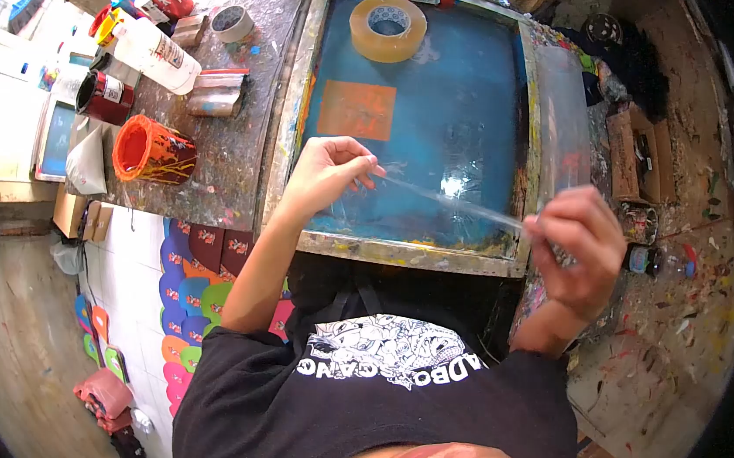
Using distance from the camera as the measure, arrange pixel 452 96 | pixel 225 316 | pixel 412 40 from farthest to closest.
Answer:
1. pixel 452 96
2. pixel 412 40
3. pixel 225 316

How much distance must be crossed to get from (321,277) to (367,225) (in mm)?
131

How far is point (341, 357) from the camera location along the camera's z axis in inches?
11.91

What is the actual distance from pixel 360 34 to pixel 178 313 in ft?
4.539

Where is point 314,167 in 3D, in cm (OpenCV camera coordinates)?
(-5.8, -6.9, 29.0)

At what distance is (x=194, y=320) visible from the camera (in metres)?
1.046

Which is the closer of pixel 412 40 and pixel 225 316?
pixel 225 316

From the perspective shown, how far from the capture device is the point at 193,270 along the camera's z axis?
104.2cm

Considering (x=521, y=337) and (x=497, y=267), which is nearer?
(x=521, y=337)

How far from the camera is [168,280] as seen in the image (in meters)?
1.033

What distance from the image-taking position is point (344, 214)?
0.440 metres

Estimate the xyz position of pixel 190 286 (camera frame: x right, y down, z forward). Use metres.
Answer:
(-0.813, 0.280, 1.034)

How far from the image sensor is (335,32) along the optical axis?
1.335ft

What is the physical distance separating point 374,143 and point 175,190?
1.314 feet

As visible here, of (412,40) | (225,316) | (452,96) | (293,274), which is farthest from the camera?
(293,274)

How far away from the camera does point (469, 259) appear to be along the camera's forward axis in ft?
1.346

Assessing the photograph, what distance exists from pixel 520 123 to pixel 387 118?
10.13 inches

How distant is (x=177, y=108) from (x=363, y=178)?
1.425 feet

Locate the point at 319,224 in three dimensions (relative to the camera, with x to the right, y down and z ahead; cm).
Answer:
(-7.9, -0.7, 44.2)

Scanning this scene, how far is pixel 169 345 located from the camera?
105.5 cm

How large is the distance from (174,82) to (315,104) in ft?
0.951

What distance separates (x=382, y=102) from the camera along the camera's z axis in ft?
1.385
